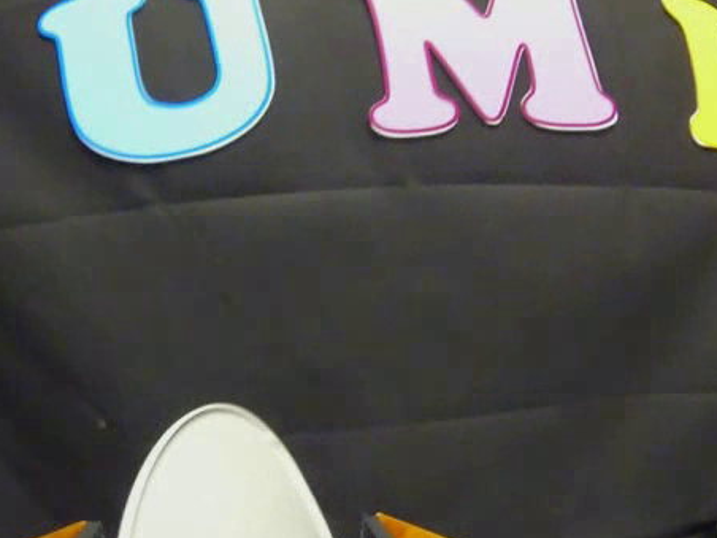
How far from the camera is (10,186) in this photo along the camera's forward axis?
611 millimetres

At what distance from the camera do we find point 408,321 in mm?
696

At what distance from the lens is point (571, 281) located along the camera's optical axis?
2.295ft

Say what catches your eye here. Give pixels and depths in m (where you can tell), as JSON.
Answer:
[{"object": "booth wall", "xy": [316, 291], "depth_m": 0.680}, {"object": "toilet lid", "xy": [219, 527]}]

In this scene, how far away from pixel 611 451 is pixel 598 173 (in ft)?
1.658

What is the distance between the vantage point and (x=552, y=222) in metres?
0.681

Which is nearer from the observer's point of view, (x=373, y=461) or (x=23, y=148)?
(x=23, y=148)

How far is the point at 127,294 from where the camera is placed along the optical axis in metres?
0.659

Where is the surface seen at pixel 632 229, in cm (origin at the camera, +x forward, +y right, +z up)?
(68.9, 40.7, 7.6)

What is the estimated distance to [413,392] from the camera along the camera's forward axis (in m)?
0.716

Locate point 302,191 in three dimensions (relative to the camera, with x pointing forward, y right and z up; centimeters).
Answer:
(65.4, -6.8, 11.4)

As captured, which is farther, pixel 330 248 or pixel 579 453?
pixel 579 453

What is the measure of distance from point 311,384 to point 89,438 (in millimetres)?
372

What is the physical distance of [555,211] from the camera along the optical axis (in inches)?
26.72

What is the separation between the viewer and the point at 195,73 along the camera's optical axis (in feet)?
2.009

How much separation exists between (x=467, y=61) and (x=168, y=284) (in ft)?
1.737

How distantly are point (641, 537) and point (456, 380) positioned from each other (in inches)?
25.48
